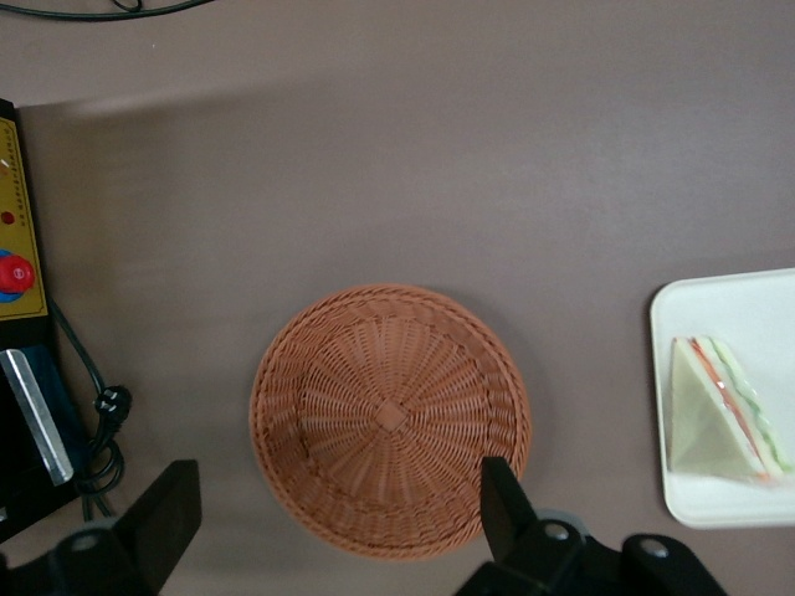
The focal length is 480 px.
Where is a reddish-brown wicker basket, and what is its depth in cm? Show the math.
Location: (385, 394)
Opposite edges: (310, 529), (465, 309)
Size in the image = sqrt((465 - 310)**2 + (529 - 309)**2) = 269 px
Actual size ~ 28.9 cm
Depth = focal length * actual size / size in the image = 480 * 28.9 / 269 = 51.6 cm
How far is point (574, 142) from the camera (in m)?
0.51
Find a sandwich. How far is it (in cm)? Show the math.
Location: (722, 431)
Opposite edges: (730, 476), (732, 356)
Size in the image = sqrt((732 - 730)**2 + (476 - 356)**2) = 120 px
Actual size ~ 12.9 cm
Depth = focal length * actual size / size in the image = 480 * 12.9 / 120 = 51.6 cm
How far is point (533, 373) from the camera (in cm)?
52.8
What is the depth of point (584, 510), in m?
0.53
